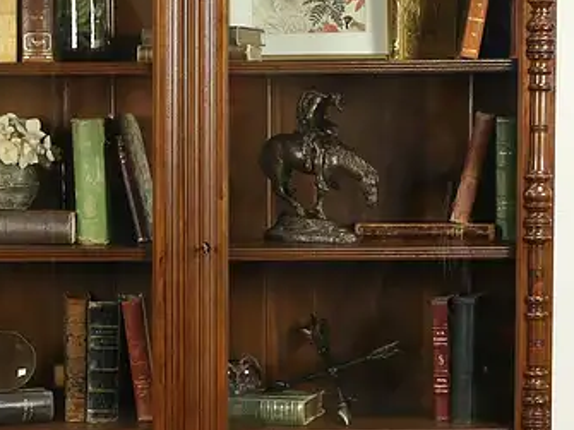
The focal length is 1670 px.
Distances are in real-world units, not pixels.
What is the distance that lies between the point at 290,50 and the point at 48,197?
512 millimetres

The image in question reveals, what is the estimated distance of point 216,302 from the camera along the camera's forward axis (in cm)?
300

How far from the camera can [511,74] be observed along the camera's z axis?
9.88ft

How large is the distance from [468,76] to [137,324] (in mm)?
747

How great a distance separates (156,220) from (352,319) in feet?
1.35

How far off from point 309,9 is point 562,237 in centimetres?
132

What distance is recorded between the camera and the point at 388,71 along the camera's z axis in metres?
3.04

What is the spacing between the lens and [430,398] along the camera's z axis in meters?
3.09

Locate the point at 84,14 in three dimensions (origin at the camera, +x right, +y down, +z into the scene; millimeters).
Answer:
(-361, -358, 2975)

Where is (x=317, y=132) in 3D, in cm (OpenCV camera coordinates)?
(6, -15, 304)

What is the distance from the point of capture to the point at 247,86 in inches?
118

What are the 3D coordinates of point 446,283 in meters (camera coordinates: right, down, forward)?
(0.29, 0.13, 3.07)

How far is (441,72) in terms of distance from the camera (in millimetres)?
3043

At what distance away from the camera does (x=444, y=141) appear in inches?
121

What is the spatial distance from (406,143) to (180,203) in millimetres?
429

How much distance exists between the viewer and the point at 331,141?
3048 millimetres

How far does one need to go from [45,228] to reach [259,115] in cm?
44

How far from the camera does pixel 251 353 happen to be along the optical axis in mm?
3054
